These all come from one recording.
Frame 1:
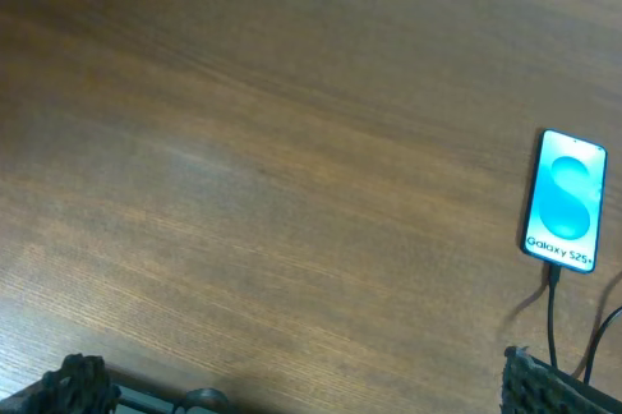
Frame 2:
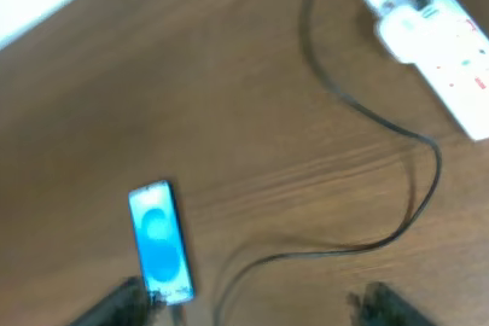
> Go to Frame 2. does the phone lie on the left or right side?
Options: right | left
left
